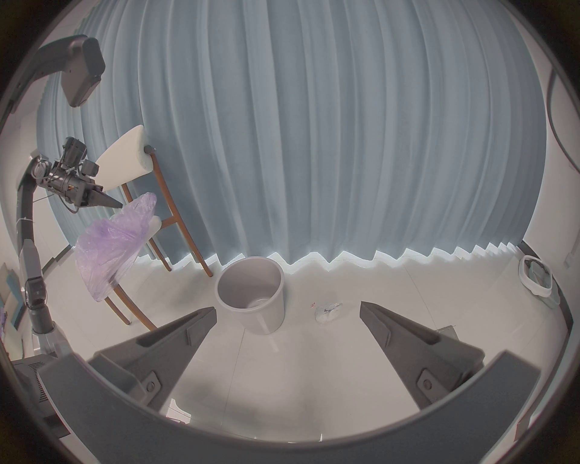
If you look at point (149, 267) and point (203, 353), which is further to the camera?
point (149, 267)

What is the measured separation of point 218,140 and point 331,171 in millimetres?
458

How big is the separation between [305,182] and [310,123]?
236mm

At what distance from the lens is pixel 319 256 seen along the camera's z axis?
0.870 metres

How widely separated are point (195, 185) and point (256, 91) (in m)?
0.464

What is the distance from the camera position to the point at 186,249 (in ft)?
2.709

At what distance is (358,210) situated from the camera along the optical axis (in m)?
0.659

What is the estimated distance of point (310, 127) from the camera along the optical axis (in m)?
0.511

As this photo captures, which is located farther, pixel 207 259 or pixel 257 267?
pixel 207 259

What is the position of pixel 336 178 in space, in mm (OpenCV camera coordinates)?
(189, -218, 594)

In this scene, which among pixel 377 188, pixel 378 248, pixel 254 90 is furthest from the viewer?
pixel 378 248

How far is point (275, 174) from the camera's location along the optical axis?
0.599 metres

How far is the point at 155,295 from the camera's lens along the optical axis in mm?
626

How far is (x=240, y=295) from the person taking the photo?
0.615m

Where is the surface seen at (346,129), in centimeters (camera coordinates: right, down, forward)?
(21.5, -38.4, 49.9)

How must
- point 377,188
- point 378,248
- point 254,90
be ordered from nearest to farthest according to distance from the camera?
point 254,90, point 377,188, point 378,248

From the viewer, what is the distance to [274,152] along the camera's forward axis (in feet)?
1.793

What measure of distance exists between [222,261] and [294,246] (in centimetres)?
41.8

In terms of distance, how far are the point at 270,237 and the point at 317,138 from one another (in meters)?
0.529

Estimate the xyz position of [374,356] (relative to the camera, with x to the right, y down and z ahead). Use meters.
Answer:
(0.295, 0.431, 0.409)

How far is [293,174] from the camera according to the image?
2.090 ft

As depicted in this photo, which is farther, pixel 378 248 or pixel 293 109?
pixel 378 248

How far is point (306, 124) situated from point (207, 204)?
572mm
